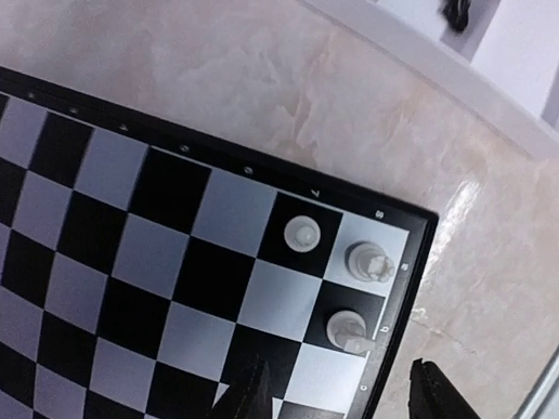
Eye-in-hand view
**Is the board @ [144, 274] beyond where the jaws end up after a 4 centimeters advance along their pointing direction? Write 1 for yes and 0 for no.**
1

**side-to-side offset of the board @ [144, 274] from fingertips
No need to be exact.**
left by 9 centimeters

